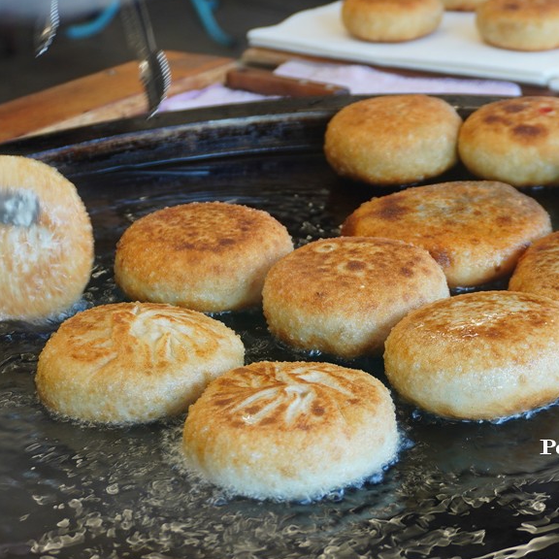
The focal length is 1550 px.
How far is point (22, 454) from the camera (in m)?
0.658
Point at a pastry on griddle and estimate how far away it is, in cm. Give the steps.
Pixel: (290, 429)
Edges: (182, 438), (395, 423)
Size in pixels = sqrt((395 - 182)^2 + (438 - 423)^2) = 214 px
Real size: about 8.8 cm
Distance from the camera = focal length * real size / size in pixels = 1550 * 8.8 / 214 = 63.7 cm
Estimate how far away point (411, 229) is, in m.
0.779
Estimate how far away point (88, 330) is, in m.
0.696
